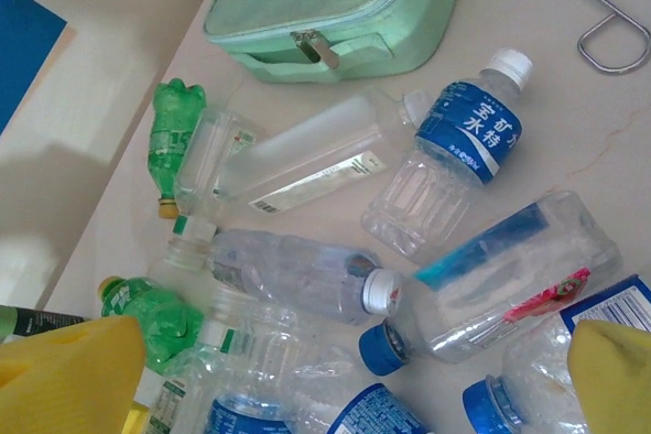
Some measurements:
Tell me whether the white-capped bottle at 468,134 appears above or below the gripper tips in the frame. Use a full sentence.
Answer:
In the frame, the white-capped bottle at 468,134 is above the gripper tips.
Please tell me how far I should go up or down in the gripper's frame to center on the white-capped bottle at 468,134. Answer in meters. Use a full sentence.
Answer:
In the gripper's frame, the vertical correction needed to align with the white-capped bottle at 468,134 is 0.023 m down.
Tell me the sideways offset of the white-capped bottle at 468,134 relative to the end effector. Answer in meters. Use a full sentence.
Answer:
Centering the tool tip on the white-capped bottle at 468,134 calls for a sideways translation of 0.072 m right.
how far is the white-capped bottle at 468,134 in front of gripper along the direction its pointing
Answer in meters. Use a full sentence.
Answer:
In the gripper's forward direction, the gap from the tips to the white-capped bottle at 468,134 measures 0.193 m.
